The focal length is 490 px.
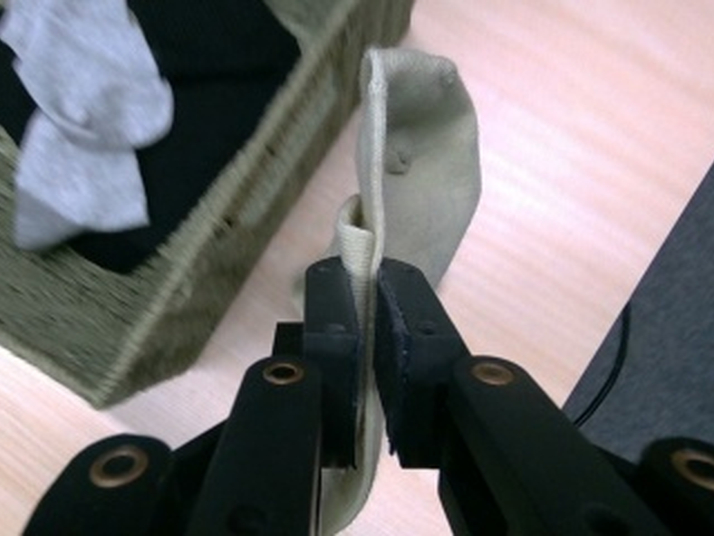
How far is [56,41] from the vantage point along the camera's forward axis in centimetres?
26.8

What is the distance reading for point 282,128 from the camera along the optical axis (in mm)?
189

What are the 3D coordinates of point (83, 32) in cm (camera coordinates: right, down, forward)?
(-16.4, -14.1, 27.5)

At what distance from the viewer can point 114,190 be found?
0.896ft

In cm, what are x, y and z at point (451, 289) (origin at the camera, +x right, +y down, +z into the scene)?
(5.6, 1.3, 29.8)

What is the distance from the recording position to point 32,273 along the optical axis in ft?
0.875

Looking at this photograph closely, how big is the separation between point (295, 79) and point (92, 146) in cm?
15.5

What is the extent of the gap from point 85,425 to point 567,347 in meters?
0.298

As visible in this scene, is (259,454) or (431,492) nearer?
(259,454)

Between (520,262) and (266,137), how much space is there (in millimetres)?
185

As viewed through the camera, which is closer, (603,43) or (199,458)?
(199,458)

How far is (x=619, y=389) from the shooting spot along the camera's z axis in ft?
3.252

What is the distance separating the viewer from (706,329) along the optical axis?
99.2 centimetres

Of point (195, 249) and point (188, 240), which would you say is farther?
point (188, 240)

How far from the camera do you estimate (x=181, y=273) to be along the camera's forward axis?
17.6cm

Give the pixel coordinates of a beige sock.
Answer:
(418, 168)

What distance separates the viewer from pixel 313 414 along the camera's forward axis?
63mm

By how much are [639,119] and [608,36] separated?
0.054 m
